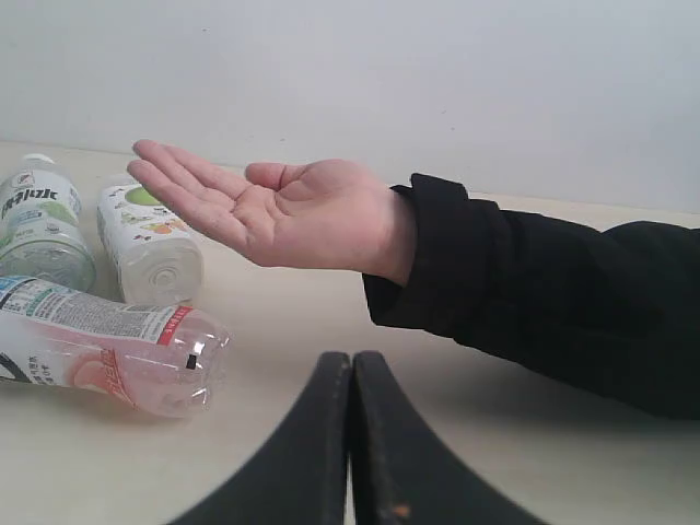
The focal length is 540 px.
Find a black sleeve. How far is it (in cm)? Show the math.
Position in the image: (594, 308)
Edge pixels: (528, 366), (557, 219)
Apparent span = √((557 - 528)² + (366 - 219)²) = 150 px
Real span ≈ 8.3 cm
Distance from the camera = focal length · real span / apparent span = 540 · 8.3 / 150 = 29.9 cm
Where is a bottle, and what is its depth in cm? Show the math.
Position in the image: (154, 358)
Edge pixels: (100, 390), (117, 303)
Apparent span = √((117 - 100)² + (390 - 303)²) = 89 px
Real span ≈ 4.8 cm
Distance from the camera = focal length · real span / apparent span = 540 · 4.8 / 89 = 29.1 cm
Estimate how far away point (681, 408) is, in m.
0.296
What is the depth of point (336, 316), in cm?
43.2
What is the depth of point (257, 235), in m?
0.268
